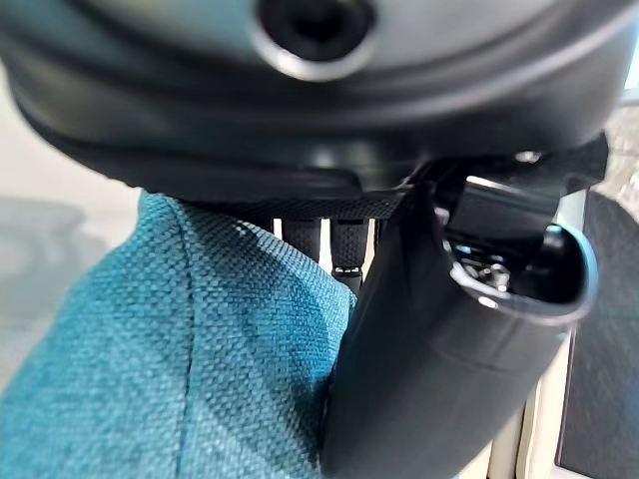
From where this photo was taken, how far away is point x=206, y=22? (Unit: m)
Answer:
0.042 meters
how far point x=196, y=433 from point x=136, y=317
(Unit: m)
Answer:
0.028 meters
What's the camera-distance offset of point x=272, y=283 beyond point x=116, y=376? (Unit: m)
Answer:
0.021 meters
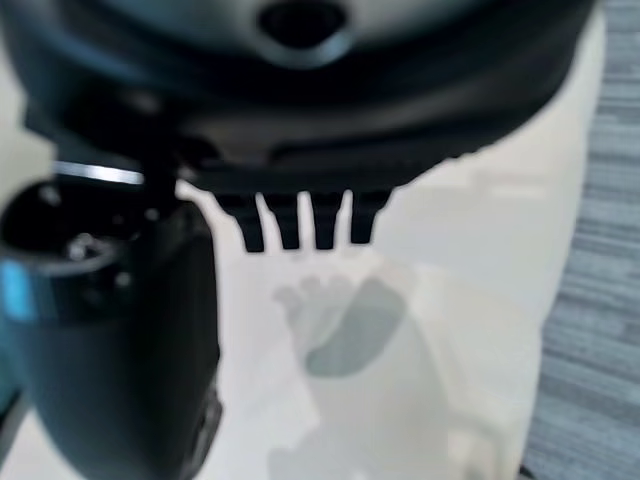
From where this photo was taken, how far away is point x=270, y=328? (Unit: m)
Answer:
0.229 meters
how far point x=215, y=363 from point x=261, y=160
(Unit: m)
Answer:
0.066 meters
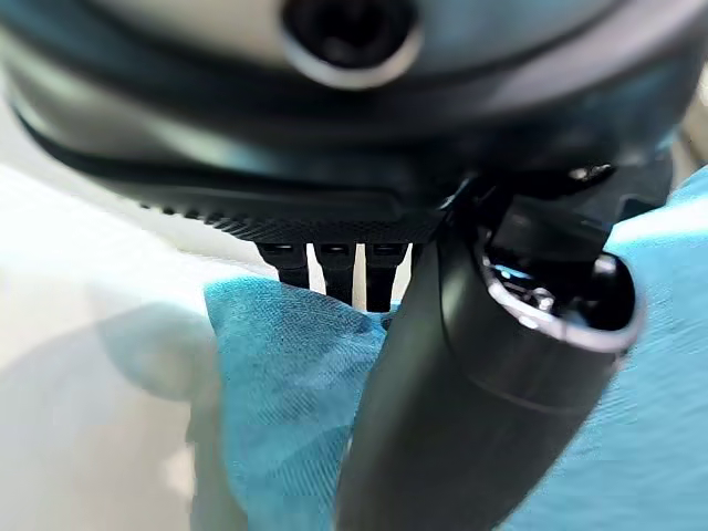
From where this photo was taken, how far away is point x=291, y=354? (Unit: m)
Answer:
0.120 meters
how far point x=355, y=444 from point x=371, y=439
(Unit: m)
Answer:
0.007 meters
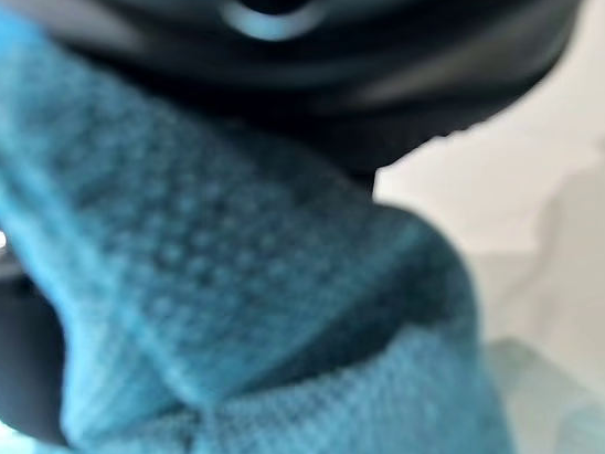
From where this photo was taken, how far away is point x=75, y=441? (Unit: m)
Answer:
0.059 meters
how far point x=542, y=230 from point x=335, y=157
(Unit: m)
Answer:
0.263 meters
